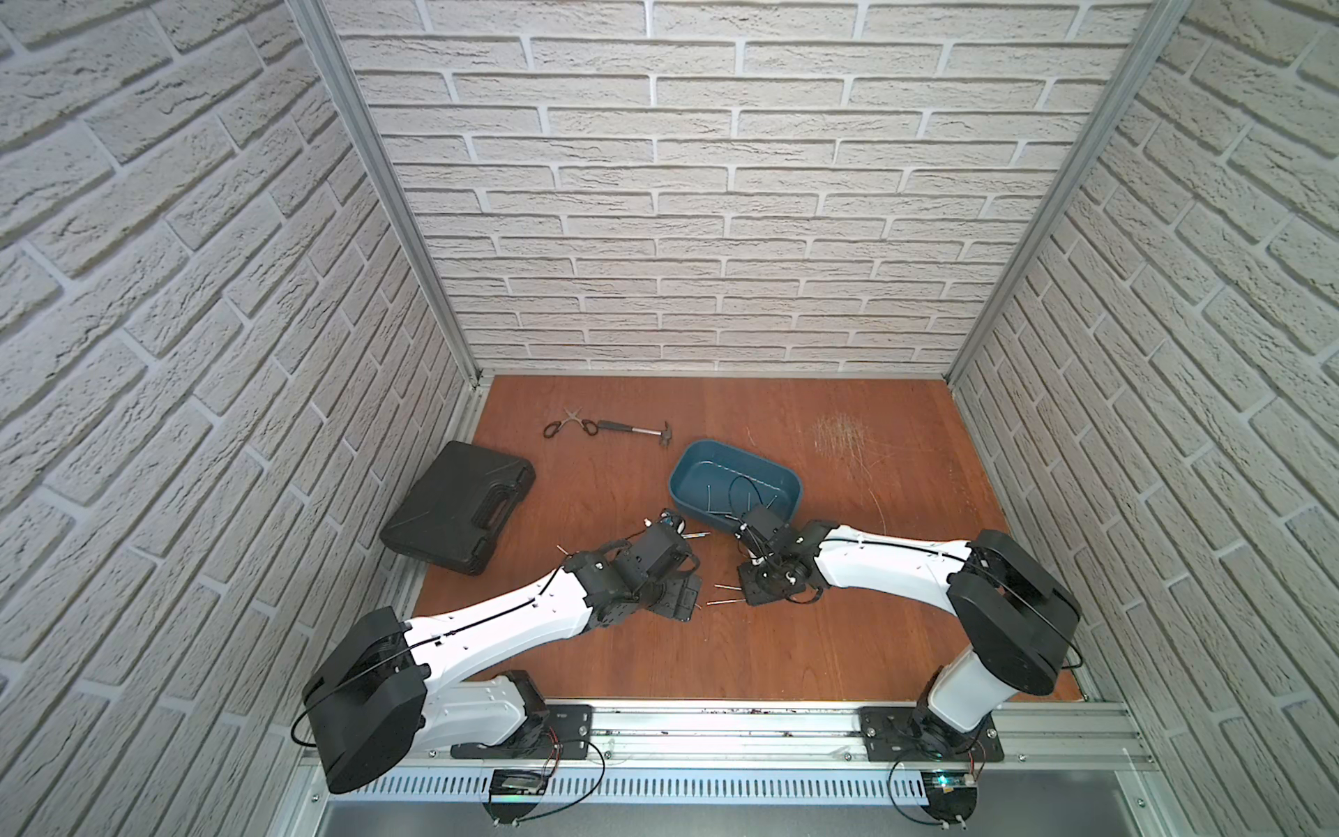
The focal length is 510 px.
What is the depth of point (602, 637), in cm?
84.6
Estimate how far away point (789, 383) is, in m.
1.22
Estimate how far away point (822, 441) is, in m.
1.11
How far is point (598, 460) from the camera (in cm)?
107.9
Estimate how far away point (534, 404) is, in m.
1.18
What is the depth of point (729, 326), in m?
1.16
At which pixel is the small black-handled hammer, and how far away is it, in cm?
(665, 435), 110.0 cm
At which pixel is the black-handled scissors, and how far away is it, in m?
(551, 429), 1.122 m
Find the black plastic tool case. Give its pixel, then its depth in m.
(451, 520), 0.915 m
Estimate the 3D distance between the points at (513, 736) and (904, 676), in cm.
60.0
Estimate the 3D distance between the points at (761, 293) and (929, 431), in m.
0.49
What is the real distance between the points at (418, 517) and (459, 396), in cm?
40.6
